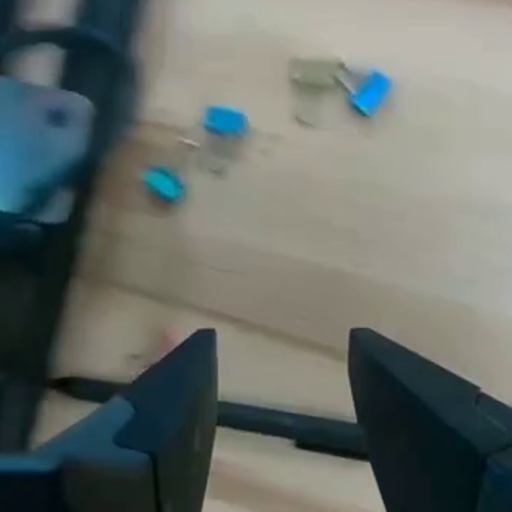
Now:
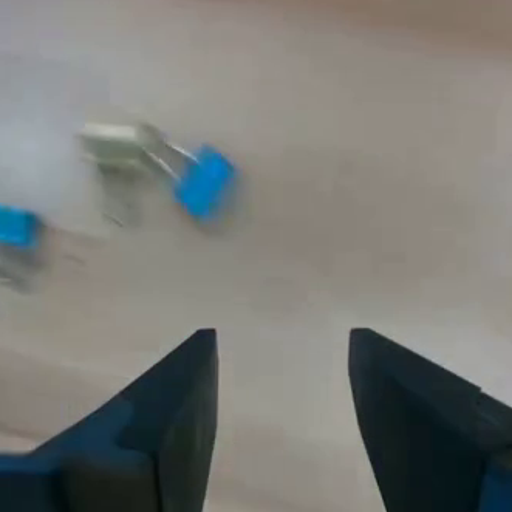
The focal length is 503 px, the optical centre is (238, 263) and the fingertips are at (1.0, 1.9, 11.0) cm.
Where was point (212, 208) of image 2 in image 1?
[375, 110]
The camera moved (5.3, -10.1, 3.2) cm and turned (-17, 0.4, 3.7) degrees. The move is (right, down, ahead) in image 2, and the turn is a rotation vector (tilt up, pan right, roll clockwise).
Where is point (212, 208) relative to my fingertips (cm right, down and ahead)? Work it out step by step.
Match in image 1: (375, 110)
Lens distortion: small
Corrected for the turn = (375, 110) rotated by (17, -0.4, -3.7) degrees = (375, -85)
Parallax in y = -85 - 208 = -293 px
Pixels from centre = -85 - 263 = -348 px
Depth = (focal length * move down - pixels from centre * move ahead) / parallax = (503 * (-10.1) - (-348) * 3.2) / (-293) = (-5080.3 - (-1113.6)) / (-293) = -3966.7 / (-293) = 13.5 cm
Right of the camera = (x - centre x) * depth / focal length = (212 - 238) * 13.5 / 503 = -0.7 cm
Down from the camera = (y - centre y) * depth / focal length = (208 - 263) * 13.5 / 503 = -1.5 cm
From the fingertips = (right, down, depth) - fingertips = (-0.7, -1.5, 13.5) - (1.0, 1.9, 11.0) = (-1.7, -3.4, 2.5) cm
Between the fingers? no
